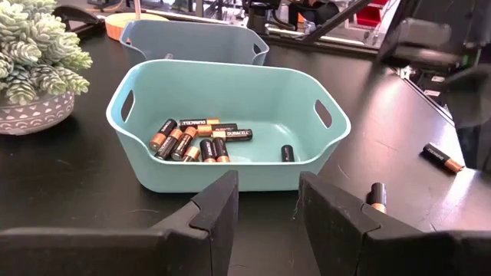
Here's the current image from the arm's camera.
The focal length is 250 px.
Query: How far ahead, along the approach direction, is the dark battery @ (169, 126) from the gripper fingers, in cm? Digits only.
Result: 21
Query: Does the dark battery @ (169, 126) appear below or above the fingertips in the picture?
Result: above
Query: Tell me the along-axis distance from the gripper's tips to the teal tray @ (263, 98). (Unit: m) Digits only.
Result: 0.24
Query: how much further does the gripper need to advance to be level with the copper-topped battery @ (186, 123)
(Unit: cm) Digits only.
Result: 22
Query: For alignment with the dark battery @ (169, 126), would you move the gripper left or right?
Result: left
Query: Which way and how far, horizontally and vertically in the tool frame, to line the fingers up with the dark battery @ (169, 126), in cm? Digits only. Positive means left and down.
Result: (11, 3)
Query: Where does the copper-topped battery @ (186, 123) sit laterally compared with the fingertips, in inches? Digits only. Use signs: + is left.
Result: 4
